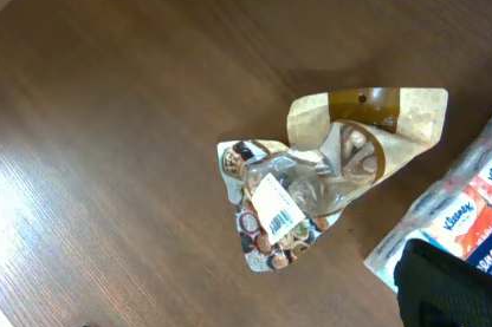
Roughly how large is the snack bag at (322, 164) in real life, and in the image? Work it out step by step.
Real span: about 20.5 cm
Edge pixels: (236, 213), (446, 95)
Span in pixels = sqrt((446 - 236)^2 + (213 - 95)^2) = 241 px
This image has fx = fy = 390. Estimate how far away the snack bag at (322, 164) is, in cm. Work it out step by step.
Depth = focal length * real span / span in pixels = 390 * 20.5 / 241 = 33.2 cm
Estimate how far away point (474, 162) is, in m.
0.332
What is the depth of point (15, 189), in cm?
44.0
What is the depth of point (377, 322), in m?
0.360
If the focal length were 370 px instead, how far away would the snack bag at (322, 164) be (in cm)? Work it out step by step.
Depth = focal length * real span / span in pixels = 370 * 20.5 / 241 = 31.5 cm
